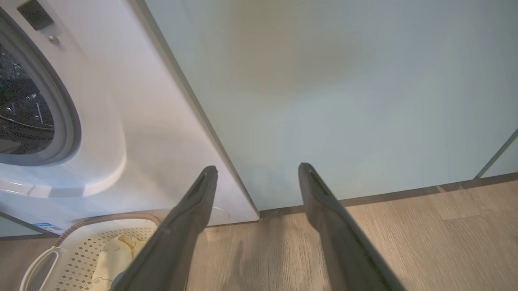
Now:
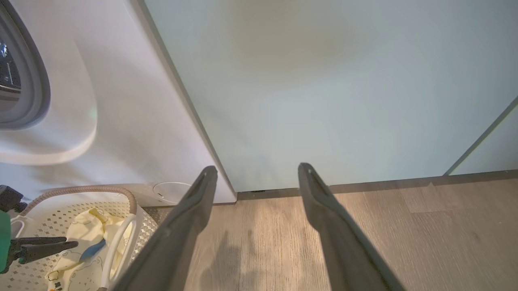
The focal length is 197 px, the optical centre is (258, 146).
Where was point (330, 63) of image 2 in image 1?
[346, 81]
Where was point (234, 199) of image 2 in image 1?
[257, 217]
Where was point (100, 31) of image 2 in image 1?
[127, 74]
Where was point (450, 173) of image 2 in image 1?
[481, 175]
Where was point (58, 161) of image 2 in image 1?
[89, 193]
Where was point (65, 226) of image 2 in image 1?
[95, 253]
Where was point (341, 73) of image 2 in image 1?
[358, 90]
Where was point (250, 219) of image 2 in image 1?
[275, 237]
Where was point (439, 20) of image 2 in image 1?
[454, 29]
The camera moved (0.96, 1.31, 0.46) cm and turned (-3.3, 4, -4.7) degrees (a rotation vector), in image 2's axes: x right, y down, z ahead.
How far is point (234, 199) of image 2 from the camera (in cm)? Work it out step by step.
Match in image 1: (257, 217)
Lens distortion: small
With the camera's turn undone = (257, 217) rotated by (3.3, -4, 4.7) degrees = (238, 204)
Disparity in y = 204 - 199 = 5 px, too small to triangulate
Estimated depth ~ 45.3 cm
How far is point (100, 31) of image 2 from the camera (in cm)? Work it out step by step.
Match in image 1: (127, 74)
Lens distortion: too large to triangulate
Estimated depth ~ 16.9 cm
